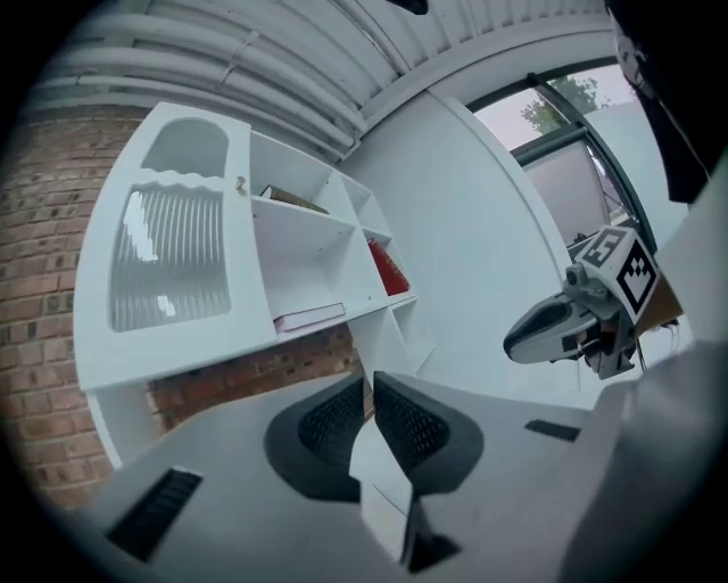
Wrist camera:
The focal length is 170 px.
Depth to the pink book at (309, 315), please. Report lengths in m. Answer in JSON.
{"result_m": 0.341}

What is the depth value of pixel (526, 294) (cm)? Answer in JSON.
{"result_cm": 77.7}

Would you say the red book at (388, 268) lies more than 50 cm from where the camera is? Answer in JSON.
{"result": true}

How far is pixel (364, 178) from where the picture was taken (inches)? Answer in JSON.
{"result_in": 50.9}

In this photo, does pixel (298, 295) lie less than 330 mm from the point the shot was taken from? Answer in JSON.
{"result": false}

